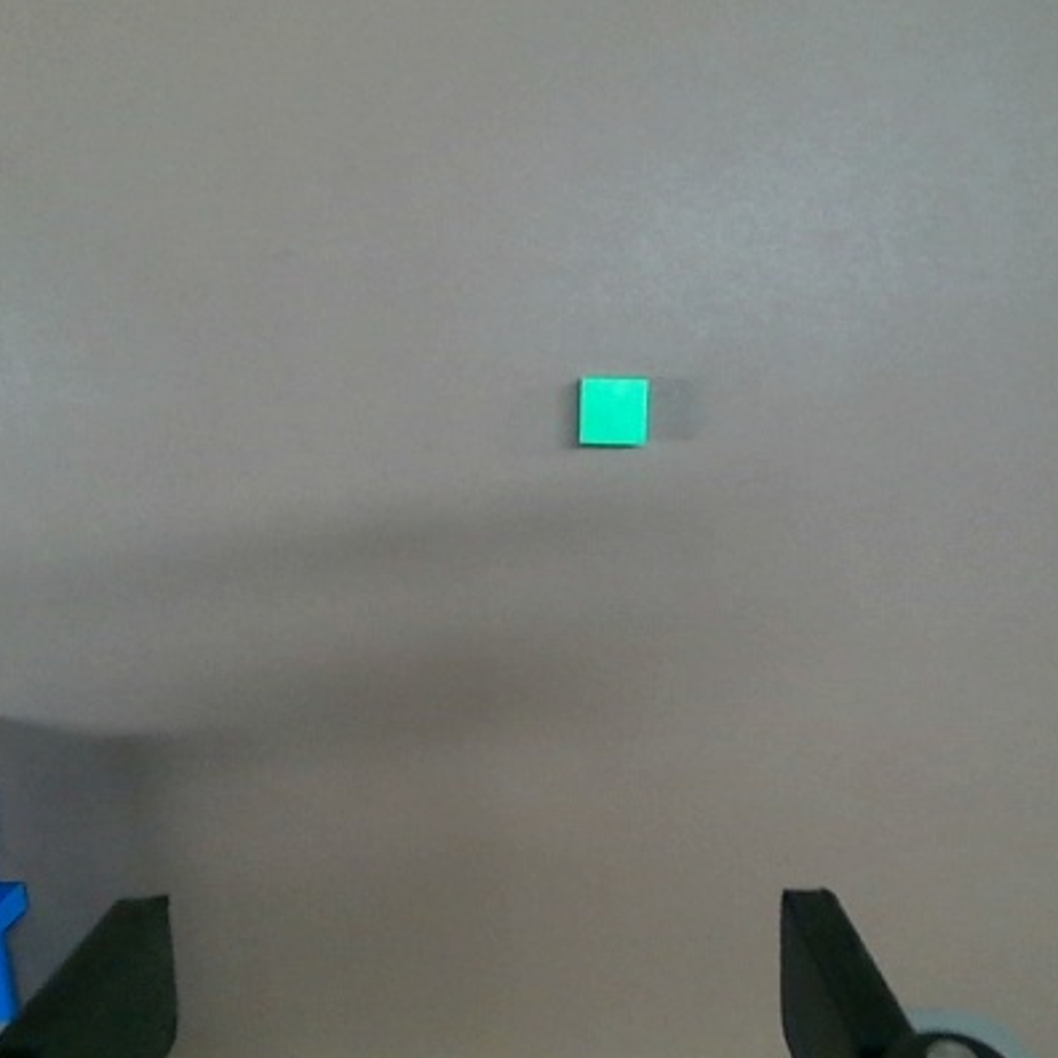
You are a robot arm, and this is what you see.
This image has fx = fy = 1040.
### To pick up the green cube at 613,399, how wide is it across? Reply in plain English.
Just about 0.035 metres.

### the depth at the green cube at 613,399? Reply in plain English.
Roughly 0.549 metres.

